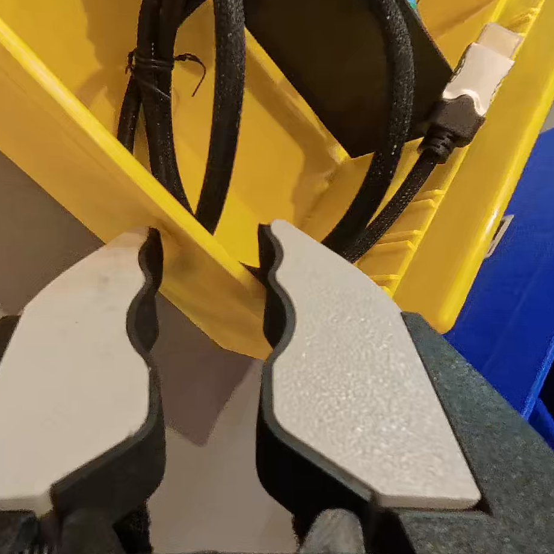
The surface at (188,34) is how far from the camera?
about 224 mm
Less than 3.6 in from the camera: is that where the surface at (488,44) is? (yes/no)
no
